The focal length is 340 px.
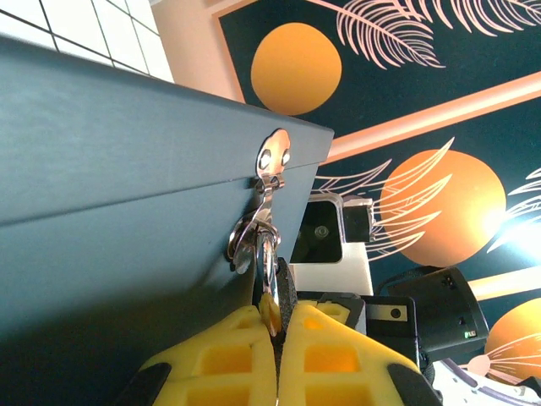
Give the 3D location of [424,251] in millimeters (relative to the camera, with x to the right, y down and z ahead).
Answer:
(312, 93, 667)

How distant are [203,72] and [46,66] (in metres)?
0.715

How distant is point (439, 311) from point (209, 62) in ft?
2.082

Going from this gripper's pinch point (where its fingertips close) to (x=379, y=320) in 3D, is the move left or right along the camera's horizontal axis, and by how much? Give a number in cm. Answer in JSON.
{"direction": "right", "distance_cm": 6.9}

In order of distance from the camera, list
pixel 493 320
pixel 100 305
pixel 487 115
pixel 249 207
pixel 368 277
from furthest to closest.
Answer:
1. pixel 493 320
2. pixel 487 115
3. pixel 368 277
4. pixel 249 207
5. pixel 100 305

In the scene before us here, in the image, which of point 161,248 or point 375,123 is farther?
point 375,123

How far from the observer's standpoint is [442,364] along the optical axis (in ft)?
1.111

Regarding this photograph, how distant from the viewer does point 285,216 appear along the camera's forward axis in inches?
5.54

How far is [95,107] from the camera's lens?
1.85 inches

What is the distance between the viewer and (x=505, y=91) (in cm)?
59.8

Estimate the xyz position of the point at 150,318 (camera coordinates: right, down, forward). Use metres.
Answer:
(-0.026, 0.025, 0.075)

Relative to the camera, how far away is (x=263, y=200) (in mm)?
109

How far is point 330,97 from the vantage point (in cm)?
65.9

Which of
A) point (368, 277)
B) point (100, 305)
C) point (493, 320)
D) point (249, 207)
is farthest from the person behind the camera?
point (493, 320)

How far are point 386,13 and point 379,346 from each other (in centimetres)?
69.9

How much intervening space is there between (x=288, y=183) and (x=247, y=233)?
1.44 inches

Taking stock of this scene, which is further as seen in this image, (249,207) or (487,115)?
(487,115)

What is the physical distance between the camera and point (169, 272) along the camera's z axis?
0.077m

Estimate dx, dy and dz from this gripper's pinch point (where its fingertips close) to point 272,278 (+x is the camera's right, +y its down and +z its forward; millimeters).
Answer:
(0, -13, 1)

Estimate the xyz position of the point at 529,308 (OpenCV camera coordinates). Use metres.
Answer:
(0.508, 0.201, 0.645)

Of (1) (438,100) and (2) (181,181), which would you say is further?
(1) (438,100)

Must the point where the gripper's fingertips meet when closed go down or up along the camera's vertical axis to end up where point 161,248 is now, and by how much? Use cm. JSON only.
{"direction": "up", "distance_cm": 2.5}

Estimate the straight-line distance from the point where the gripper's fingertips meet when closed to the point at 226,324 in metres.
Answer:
0.019

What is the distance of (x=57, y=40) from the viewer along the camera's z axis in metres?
0.363

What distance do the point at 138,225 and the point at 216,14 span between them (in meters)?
0.732

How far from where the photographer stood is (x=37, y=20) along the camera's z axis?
34.2 cm

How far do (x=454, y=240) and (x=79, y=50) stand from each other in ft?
2.273
